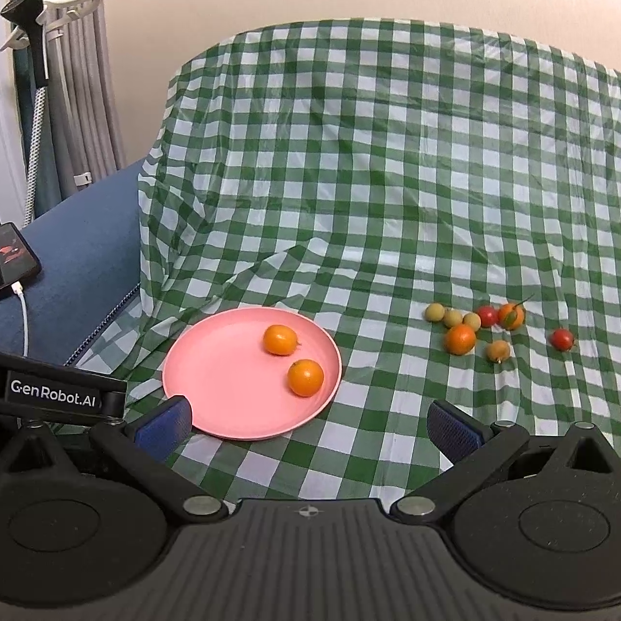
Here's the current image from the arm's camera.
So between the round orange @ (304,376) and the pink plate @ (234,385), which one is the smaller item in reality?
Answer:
The round orange.
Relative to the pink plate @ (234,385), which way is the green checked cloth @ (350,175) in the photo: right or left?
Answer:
Right.
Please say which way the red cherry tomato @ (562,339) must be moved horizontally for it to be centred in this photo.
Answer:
Left.
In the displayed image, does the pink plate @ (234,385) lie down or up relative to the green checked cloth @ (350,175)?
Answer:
Down.
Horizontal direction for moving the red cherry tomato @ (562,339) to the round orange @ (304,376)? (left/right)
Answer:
Left.
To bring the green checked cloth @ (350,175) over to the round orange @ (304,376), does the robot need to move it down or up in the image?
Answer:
Down.
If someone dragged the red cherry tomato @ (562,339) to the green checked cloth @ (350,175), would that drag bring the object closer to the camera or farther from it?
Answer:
Farther.
